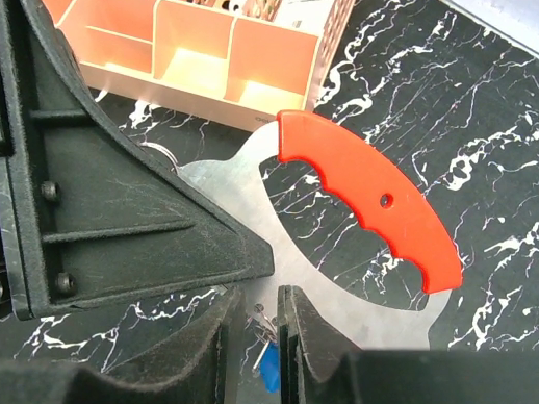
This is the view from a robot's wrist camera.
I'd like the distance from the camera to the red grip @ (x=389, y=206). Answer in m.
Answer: 0.175
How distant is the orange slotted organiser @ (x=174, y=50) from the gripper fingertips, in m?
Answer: 0.386
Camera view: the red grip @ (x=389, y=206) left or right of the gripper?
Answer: right
